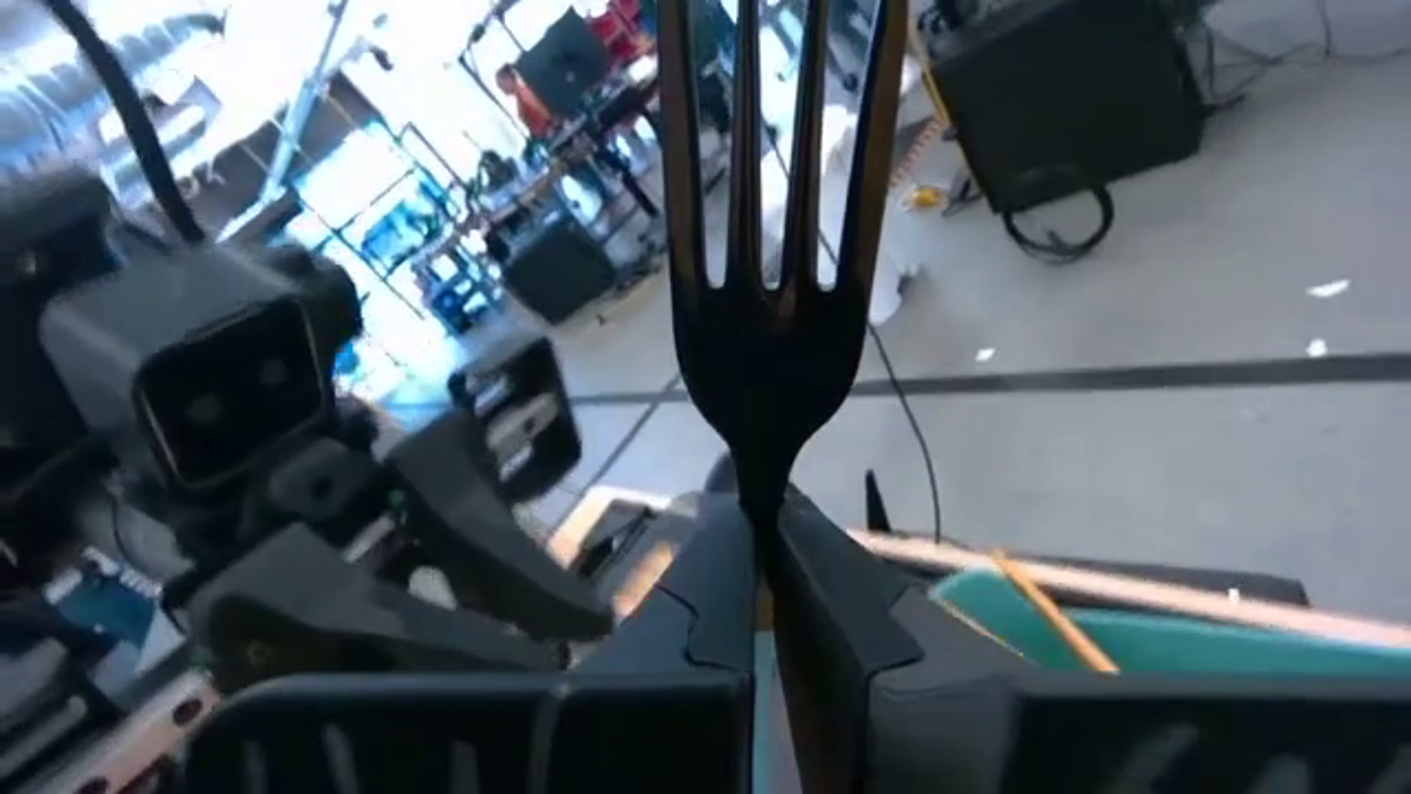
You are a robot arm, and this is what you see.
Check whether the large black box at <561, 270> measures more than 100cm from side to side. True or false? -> False
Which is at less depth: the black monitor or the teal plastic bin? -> teal plastic bin
